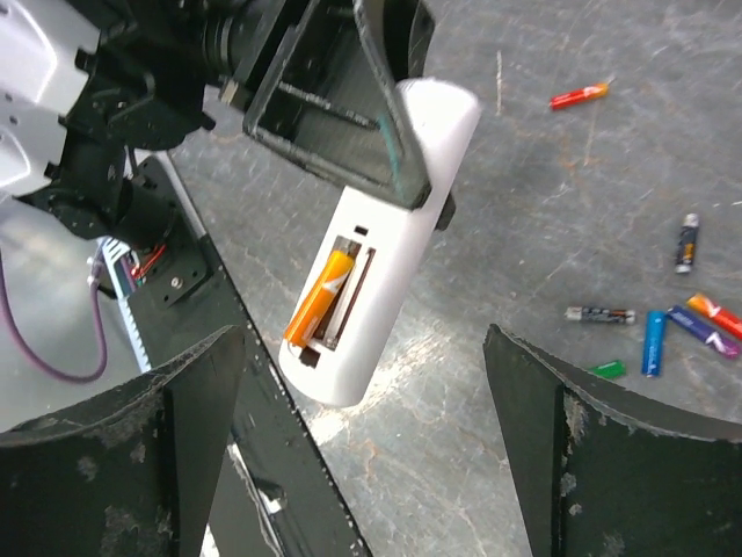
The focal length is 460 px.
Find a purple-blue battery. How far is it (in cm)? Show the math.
Location: (655, 318)
Edges: (650, 376), (657, 309)
Apparent span = √((657 − 650)² + (376 − 309)²) = 67 px
Actual span ≈ 4.4 cm
Depth = focal length × actual span / apparent span = 460 × 4.4 / 67 = 30.2 cm
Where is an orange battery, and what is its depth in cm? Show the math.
Location: (339, 267)
Edges: (292, 344), (346, 254)
Apparent span = √((346 − 292)² + (344 − 254)²) = 105 px
Actual span ≈ 4.3 cm
Depth = focal length × actual span / apparent span = 460 × 4.3 / 105 = 18.8 cm
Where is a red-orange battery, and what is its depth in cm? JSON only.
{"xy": [699, 302], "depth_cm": 29.0}
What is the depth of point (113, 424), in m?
0.074
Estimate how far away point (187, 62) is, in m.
0.264
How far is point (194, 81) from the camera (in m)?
0.284
